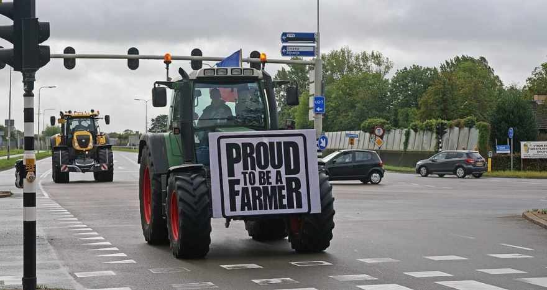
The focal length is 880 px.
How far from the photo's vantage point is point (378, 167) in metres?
36.6

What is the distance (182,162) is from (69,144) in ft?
85.3

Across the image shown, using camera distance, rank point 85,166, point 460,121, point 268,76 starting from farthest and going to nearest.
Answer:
point 460,121 > point 85,166 > point 268,76

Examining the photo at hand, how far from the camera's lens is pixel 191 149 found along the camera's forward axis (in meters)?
12.5

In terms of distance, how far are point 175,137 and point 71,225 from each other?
14.9 ft

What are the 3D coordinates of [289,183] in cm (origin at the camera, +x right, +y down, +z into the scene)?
(21, 50, 1147)

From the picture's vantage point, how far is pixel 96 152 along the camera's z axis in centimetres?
3747

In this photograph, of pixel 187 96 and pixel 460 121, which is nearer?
pixel 187 96

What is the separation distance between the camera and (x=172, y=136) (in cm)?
1296

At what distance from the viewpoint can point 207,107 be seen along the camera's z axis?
12758 millimetres

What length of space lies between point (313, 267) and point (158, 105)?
11.4 ft

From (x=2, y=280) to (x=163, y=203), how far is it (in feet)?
11.9

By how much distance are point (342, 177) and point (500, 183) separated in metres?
6.52

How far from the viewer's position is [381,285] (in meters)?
9.04

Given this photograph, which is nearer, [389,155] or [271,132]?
[271,132]

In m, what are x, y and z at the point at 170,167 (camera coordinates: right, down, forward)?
(-1.48, 0.32, 12.59)

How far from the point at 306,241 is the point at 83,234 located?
476cm

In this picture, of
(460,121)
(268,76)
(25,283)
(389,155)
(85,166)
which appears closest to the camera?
(25,283)

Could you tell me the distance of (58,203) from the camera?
23328 mm

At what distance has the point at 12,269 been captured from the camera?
10.5 meters

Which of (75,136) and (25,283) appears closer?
(25,283)

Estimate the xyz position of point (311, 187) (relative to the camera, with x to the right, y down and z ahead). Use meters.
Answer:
(0.50, 0.55, 11.52)

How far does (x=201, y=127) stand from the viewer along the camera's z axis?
1262 centimetres
